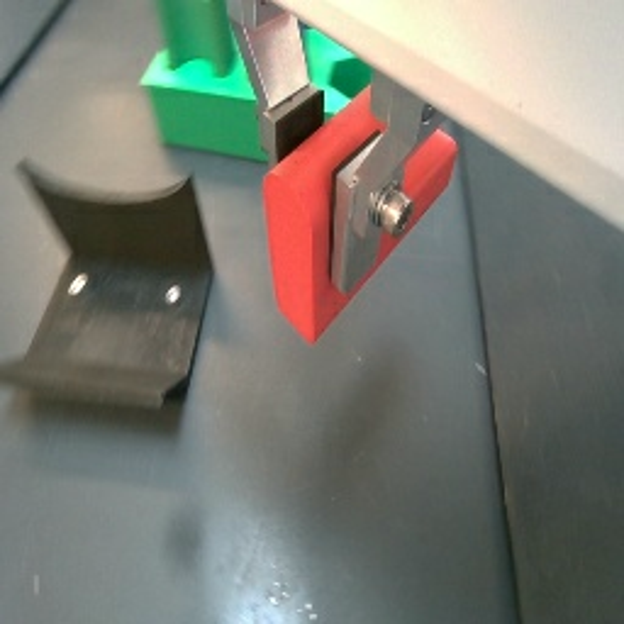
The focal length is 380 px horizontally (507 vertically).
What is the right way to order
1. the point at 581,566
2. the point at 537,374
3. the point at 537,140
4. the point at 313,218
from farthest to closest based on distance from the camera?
the point at 537,374 → the point at 581,566 → the point at 313,218 → the point at 537,140

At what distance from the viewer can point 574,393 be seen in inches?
8.29

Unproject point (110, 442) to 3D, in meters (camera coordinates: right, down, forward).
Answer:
(-0.127, 0.064, 0.247)

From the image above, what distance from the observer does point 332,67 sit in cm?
34.4

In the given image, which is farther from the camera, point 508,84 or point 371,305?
point 371,305

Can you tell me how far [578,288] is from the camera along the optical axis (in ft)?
0.75

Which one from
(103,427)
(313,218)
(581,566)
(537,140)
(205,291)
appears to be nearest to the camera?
(537,140)

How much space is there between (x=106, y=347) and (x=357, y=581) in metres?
0.20

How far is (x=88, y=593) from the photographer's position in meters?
0.21

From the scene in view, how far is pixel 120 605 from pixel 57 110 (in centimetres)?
38.2

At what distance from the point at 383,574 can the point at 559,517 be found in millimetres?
95

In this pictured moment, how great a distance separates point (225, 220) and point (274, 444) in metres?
0.16

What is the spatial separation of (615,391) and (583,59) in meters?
0.20

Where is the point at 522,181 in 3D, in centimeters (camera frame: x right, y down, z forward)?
(16.7, -7.5, 28.8)

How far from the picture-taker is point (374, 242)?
13.4 cm

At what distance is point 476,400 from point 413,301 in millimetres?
71

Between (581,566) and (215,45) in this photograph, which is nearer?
(581,566)

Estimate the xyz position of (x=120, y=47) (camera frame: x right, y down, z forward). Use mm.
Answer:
(-223, -241, 457)

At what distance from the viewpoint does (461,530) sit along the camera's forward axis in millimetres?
221

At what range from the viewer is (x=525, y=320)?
0.25 meters

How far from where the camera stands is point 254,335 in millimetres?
280

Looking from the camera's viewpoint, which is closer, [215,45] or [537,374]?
[537,374]

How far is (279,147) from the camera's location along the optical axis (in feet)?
0.43
